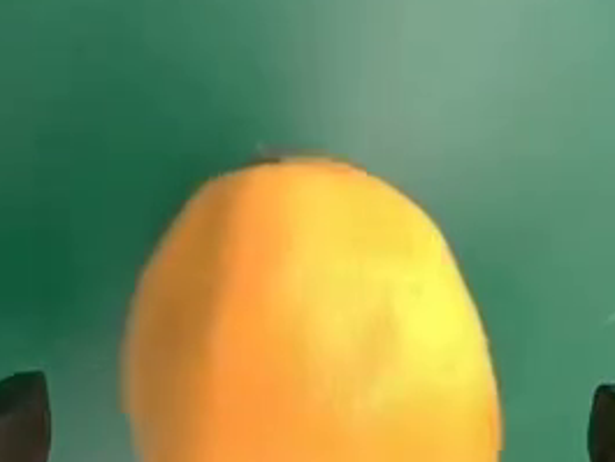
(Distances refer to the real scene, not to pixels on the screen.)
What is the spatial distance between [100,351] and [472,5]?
0.289 feet

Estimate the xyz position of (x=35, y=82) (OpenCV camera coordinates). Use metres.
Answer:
(-0.046, -0.025, 0.126)

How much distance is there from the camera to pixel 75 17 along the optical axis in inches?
4.92

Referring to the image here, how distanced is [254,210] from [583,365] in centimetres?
8.0

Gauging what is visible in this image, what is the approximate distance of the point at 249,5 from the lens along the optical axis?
128mm

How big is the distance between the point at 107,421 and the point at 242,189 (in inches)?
2.41

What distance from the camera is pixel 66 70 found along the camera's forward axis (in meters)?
0.13

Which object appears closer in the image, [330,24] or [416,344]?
[416,344]

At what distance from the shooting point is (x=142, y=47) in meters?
0.13

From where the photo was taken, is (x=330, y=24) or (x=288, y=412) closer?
(x=288, y=412)

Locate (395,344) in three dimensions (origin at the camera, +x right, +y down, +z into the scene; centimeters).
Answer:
(1.0, 1.4, 9.2)

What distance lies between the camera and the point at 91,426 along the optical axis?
0.13m

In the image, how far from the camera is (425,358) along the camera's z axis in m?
0.09

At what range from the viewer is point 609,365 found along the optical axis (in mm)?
143

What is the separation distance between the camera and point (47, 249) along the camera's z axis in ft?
0.42

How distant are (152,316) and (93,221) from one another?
36 millimetres

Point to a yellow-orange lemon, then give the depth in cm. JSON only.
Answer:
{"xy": [312, 402], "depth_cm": 8.9}
